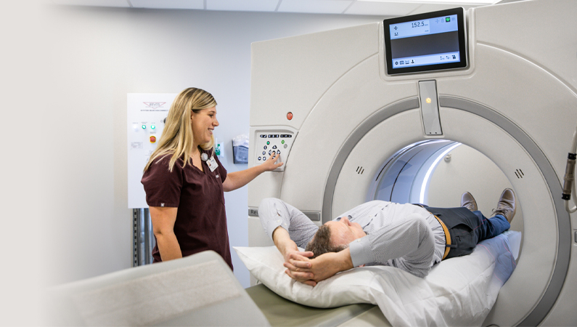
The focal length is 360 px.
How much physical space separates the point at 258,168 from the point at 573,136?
120cm

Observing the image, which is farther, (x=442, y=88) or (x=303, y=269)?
(x=442, y=88)

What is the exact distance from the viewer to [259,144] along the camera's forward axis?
70.8 inches

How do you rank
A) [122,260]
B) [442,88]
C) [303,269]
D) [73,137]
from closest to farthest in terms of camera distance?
[73,137], [303,269], [442,88], [122,260]

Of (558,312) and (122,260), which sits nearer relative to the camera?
(558,312)

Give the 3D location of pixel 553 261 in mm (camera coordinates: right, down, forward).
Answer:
(930, 345, 1276)

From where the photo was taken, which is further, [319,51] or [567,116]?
[319,51]

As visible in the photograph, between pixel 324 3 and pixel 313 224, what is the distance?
2056 mm

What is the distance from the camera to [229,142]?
3.14m

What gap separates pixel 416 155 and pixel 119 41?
248 cm

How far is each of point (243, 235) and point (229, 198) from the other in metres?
0.36

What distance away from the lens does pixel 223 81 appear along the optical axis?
10.3 feet

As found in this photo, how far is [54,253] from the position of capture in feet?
0.67

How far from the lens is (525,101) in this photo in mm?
1274

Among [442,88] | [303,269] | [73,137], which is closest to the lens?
[73,137]

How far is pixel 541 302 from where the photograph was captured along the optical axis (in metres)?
1.31

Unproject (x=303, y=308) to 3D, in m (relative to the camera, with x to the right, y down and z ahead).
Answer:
(0.05, 0.45, 1.14)

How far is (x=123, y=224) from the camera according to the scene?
301 cm

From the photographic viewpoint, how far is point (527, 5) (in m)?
1.26

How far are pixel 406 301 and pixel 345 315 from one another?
225 millimetres

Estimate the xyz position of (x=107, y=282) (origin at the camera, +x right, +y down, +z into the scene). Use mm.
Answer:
(-218, 143, 438)

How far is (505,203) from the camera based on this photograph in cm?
212

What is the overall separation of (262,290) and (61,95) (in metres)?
1.17
